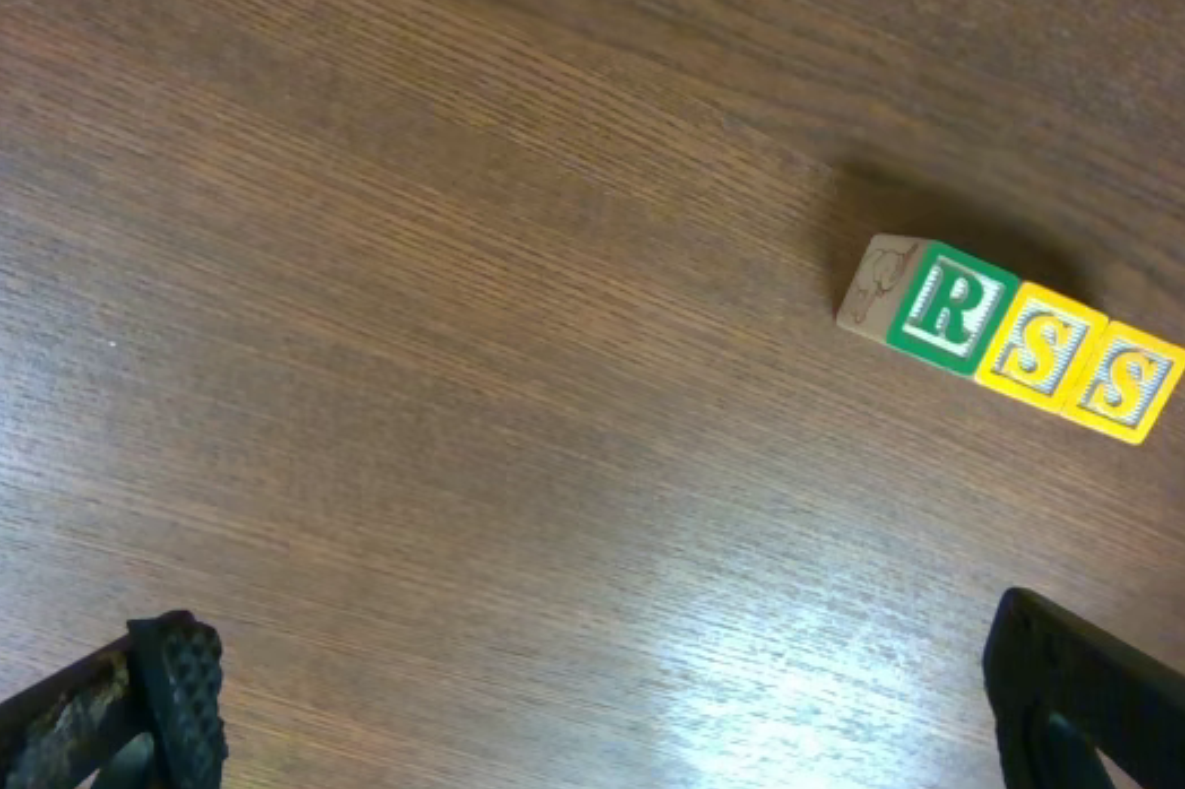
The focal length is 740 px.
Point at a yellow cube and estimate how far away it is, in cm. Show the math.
Pixel: (1048, 333)
Edge pixels: (1017, 399), (1066, 299)
Size in pixels = sqrt((1066 - 1017)**2 + (399 - 299)**2) = 111 px
Physical size ~ 3.0 cm
Depth = focal length * physical size / size in pixels = 740 * 3.0 / 111 = 20.0 cm
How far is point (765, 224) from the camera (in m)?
0.22
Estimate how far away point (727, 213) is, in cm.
21.6
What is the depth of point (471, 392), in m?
0.22
